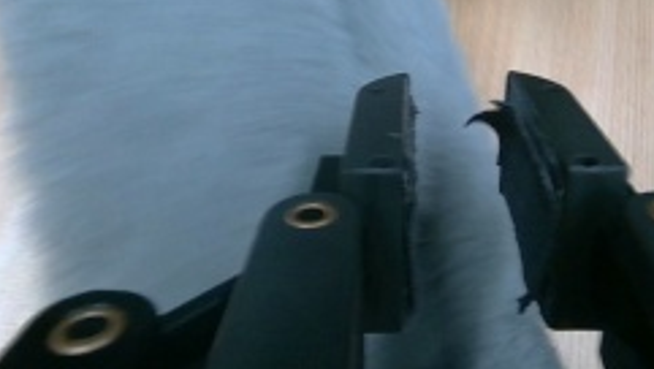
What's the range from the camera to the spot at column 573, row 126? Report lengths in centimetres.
8.7 centimetres or so.

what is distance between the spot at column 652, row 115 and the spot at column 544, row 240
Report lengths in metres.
About 0.145 metres, straight-line.

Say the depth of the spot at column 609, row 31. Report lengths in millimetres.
About 209 millimetres.

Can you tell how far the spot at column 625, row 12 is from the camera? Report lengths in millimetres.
That's 213 millimetres.

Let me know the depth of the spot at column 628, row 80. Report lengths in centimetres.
Somewhere near 20.1 centimetres.

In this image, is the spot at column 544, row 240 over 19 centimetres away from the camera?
No

